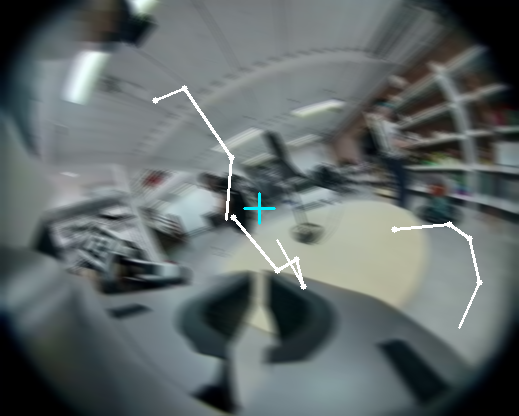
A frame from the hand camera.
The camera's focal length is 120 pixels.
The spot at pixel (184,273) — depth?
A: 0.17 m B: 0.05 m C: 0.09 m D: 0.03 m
A

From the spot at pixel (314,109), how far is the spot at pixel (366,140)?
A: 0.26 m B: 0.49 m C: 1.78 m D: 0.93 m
C

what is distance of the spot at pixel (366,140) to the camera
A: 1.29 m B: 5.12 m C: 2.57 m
C

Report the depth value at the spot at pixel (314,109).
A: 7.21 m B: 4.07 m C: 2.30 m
C

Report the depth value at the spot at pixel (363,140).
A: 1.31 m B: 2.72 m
B

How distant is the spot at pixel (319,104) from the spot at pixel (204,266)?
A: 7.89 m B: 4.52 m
B

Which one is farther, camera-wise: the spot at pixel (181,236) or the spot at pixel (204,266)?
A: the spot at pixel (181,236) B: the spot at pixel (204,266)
A

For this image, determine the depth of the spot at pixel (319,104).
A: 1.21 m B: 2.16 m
B

